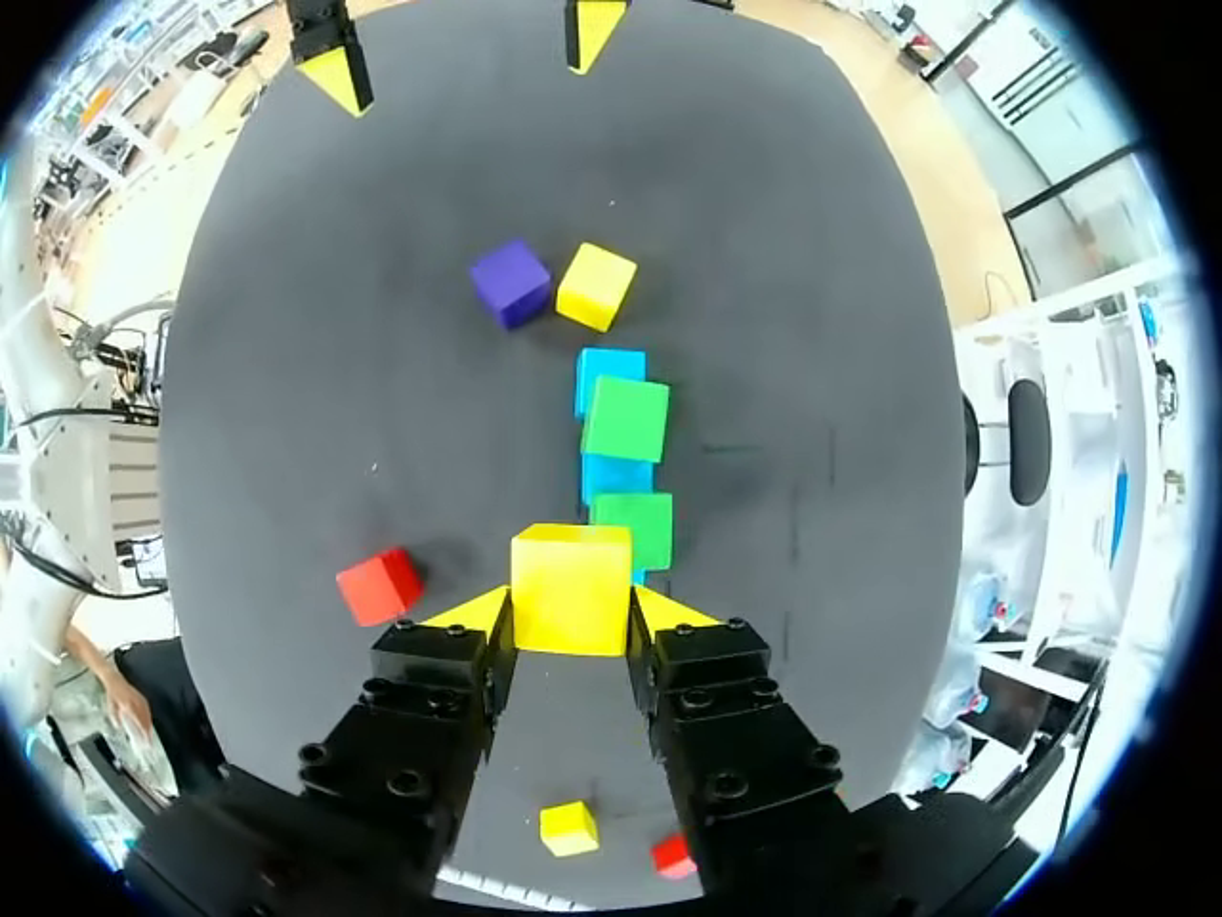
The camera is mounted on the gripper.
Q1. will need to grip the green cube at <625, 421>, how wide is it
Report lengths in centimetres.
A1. 2.9

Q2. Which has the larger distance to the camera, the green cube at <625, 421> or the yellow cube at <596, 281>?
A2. yellow cube

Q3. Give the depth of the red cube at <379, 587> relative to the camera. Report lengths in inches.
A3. 6.6

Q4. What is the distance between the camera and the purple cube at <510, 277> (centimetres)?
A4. 18.1

